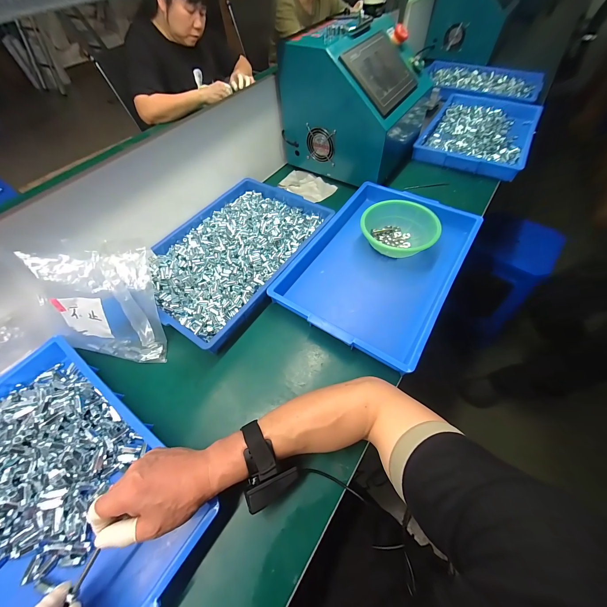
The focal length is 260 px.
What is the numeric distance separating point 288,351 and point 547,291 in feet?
3.044

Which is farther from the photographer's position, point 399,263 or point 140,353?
point 399,263

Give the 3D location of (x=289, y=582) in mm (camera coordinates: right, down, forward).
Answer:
(-17, 337, 312)

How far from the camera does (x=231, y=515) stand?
1.162 feet

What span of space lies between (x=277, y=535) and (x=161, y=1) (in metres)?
1.548

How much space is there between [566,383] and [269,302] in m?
1.092

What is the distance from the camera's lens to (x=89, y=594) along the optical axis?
0.308 metres

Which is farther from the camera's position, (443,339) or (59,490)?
(443,339)

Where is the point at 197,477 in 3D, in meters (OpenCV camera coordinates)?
(-0.123, 0.201, 0.297)

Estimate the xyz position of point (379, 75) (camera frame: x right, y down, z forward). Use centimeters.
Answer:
(17.0, -50.9, 57.6)

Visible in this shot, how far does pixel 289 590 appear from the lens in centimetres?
30.8

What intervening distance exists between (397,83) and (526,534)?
0.791 m

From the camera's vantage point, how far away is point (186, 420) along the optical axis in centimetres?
41.3

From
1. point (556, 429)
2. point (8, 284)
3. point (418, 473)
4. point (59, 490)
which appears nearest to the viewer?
point (418, 473)

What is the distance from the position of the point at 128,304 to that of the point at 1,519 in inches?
12.34

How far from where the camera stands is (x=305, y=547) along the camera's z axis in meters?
0.329

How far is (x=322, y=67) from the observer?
544 mm

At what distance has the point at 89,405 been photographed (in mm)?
412

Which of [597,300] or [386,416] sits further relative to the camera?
[597,300]

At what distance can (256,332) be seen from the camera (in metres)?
0.494

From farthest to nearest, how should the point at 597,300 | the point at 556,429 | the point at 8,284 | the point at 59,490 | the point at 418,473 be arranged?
1. the point at 556,429
2. the point at 597,300
3. the point at 8,284
4. the point at 59,490
5. the point at 418,473

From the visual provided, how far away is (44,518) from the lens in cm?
34.0

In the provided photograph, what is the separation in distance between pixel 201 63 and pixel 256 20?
0.765 metres
